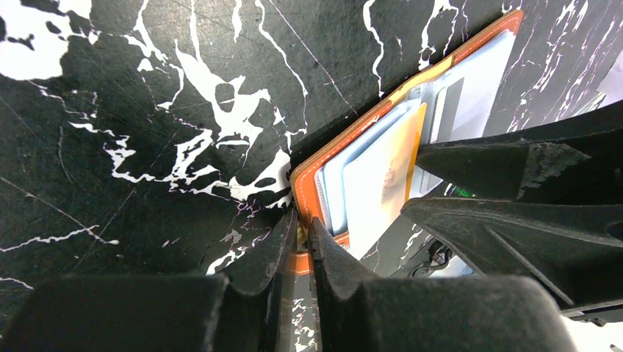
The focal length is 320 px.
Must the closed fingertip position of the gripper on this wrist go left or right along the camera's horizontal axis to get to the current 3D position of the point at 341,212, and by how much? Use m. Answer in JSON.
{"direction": "right", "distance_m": 0.019}

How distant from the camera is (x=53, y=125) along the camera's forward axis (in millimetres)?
72

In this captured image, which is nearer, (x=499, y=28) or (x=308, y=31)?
(x=308, y=31)

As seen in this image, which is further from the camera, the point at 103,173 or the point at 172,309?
the point at 103,173

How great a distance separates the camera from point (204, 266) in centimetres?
13.5

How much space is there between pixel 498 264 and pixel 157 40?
6.89 inches

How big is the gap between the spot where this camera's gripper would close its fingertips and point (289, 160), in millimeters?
32

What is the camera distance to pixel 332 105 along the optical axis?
0.127m

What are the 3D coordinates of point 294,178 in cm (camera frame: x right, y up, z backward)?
(-0.5, 0.0, -12.9)

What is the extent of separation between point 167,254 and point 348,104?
92 millimetres

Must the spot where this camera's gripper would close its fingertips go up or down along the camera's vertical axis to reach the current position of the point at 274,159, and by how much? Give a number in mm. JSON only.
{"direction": "up", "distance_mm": 25}

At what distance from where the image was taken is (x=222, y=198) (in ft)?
0.389

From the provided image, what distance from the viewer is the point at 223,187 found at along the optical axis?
0.380 ft

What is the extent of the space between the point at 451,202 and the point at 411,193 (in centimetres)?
5.6

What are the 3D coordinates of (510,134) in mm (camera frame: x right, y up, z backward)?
(104, 23, -160)

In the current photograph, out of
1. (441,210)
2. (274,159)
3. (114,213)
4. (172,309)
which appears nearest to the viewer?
(172,309)

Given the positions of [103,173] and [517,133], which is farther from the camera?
[517,133]

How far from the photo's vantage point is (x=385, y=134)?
5.60 inches

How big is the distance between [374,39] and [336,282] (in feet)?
0.304

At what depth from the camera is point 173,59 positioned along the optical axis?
0.080 metres

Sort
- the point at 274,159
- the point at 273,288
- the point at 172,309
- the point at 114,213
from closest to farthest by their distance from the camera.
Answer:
the point at 172,309
the point at 273,288
the point at 114,213
the point at 274,159

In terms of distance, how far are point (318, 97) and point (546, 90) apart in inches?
11.42

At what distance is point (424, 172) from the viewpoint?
195 millimetres

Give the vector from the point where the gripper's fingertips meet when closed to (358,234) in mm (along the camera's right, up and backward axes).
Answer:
(32, -13, -28)

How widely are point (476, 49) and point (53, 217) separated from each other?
18.8cm

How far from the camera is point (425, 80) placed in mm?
150

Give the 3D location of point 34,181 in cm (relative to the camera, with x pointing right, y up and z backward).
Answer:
(-6.6, -0.1, -7.6)
